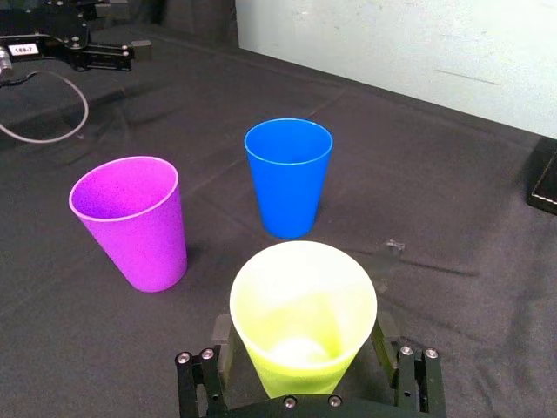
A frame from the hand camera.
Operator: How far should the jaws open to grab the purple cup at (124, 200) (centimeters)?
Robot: roughly 5.9 cm
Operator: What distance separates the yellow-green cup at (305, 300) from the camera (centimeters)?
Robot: roughly 18.0 cm
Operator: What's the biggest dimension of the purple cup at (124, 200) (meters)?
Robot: roughly 0.090 m
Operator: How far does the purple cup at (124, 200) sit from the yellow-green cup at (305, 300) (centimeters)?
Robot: roughly 15.0 cm
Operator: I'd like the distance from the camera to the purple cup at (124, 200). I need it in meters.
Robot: roughly 0.243 m
